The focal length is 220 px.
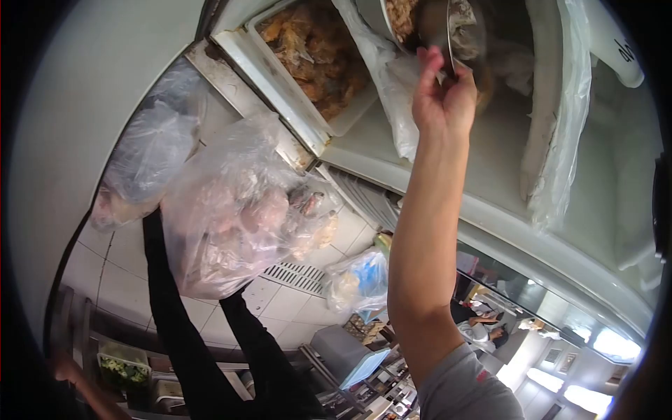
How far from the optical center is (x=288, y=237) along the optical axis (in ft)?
2.879

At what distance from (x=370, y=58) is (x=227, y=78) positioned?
412 mm

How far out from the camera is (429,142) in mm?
211

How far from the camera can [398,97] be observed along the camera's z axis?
31.2cm

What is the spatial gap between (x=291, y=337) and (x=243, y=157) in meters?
1.489

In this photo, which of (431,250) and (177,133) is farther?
(177,133)

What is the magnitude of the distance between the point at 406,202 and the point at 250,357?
0.705 metres

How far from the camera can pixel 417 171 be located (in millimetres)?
226

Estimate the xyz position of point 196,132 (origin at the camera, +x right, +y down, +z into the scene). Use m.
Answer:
(-0.430, -0.223, 0.512)

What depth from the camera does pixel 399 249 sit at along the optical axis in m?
0.256

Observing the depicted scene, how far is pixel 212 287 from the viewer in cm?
61.6

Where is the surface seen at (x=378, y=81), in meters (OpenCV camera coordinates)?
(0.060, -0.196, 0.292)

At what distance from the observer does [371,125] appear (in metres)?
0.555

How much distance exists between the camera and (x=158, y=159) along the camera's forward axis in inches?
16.04

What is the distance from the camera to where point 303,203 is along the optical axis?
892 millimetres

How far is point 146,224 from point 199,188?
0.324 metres

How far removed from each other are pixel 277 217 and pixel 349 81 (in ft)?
1.780

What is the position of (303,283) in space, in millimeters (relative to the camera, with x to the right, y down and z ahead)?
(-234, 476, 1288)

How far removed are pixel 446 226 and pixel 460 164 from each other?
0.071 metres
